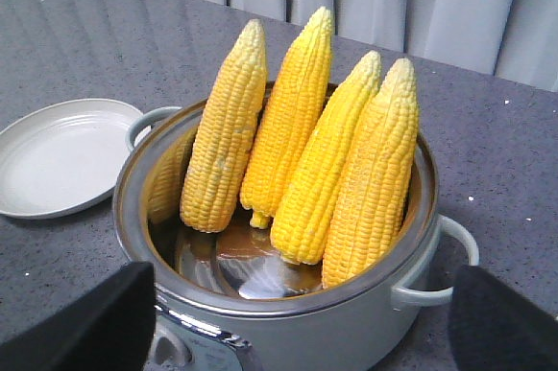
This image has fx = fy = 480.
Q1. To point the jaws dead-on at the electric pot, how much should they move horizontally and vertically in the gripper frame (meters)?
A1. 0.032 m left; 0.109 m down

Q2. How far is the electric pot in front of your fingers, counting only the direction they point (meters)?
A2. 0.131 m

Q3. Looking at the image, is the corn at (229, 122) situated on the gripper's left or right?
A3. left

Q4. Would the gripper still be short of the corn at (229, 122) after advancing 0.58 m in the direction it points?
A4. no

